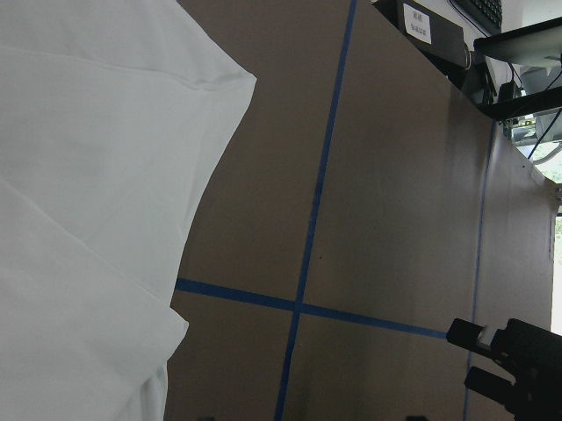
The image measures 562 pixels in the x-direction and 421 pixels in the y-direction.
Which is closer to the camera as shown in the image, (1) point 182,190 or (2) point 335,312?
(1) point 182,190

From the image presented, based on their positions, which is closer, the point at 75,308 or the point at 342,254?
the point at 75,308

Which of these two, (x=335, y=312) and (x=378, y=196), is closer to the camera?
(x=335, y=312)

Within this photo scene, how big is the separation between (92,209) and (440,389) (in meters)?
0.548

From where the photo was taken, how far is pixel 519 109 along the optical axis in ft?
2.813

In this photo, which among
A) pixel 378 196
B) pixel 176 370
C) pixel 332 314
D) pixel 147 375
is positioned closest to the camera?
pixel 147 375

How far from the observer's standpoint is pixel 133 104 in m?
0.320

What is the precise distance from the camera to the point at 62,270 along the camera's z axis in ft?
0.914

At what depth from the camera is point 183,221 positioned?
1.115ft

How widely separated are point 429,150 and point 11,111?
1.753 ft

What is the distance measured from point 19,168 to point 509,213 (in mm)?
825

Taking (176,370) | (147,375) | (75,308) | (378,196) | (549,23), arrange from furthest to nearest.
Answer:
(549,23)
(378,196)
(176,370)
(147,375)
(75,308)

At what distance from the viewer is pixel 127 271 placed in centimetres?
30.7

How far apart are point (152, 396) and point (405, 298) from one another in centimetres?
36.0

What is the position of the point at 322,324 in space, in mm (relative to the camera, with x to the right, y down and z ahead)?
(45, 123, 447)

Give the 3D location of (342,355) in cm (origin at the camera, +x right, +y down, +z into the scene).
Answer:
(6.9, 16.3, 46.6)

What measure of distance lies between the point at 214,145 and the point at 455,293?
475 mm

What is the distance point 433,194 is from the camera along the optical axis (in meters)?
0.617

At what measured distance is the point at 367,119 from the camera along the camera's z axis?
0.520 meters

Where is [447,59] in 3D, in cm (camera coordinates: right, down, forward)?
(30.4, -28.3, 74.9)

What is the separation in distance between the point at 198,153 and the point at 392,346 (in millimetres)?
357

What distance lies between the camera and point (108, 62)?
0.310m

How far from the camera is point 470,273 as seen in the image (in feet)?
2.242
